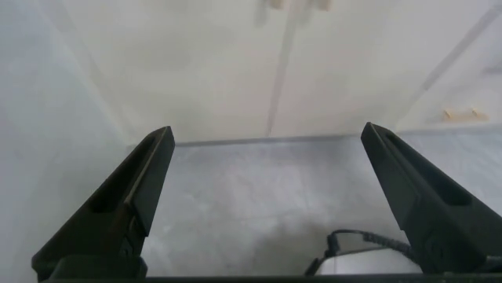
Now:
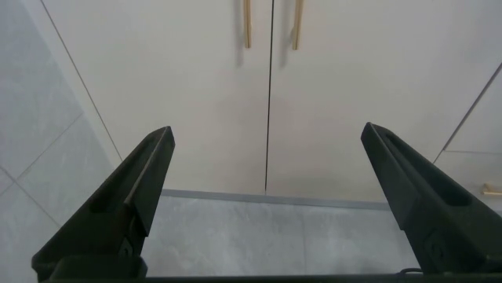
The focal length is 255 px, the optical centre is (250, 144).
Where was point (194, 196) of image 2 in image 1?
[195, 144]
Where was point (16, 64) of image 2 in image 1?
[7, 39]
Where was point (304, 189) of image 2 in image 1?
[302, 130]
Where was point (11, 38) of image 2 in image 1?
out of view
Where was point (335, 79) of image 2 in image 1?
[351, 35]
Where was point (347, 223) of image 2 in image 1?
[334, 152]
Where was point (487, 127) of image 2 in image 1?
[462, 71]
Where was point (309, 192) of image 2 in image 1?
[306, 132]
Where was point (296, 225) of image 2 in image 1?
[292, 159]
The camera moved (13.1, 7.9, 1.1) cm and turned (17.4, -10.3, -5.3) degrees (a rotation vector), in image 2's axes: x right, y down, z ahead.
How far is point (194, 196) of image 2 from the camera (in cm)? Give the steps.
Same point in image 1: (195, 144)
Lens distortion: small
Corrected for the turn = (195, 144) rotated by (-17.4, 10.3, 5.3) degrees = (237, 220)
Parallax in x = 237 - 194 = 43 px
Pixels from centre = 237 - 250 = -13 px
Depth = (focal length * move right - pixels from centre * move ahead) / parallax = (255 * 13.1 - (-13) * 1.1) / 43 = (3340.5 - (-14.3)) / 43 = 3354.8 / 43 = 78.0 cm
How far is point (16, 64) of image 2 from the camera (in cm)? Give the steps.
Same point in image 1: (7, 39)
Lens distortion: small
Corrected for the turn = (7, 39) rotated by (-17.4, 10.3, 5.3) degrees = (101, 114)
Parallax in x = 101 - 16 = 85 px
Pixels from centre = 101 - 250 = -149 px
Depth = (focal length * move right - pixels from centre * move ahead) / parallax = (255 * 13.1 - (-149) * 1.1) / 85 = (3340.5 - (-163.9)) / 85 = 3504.4 / 85 = 41.2 cm
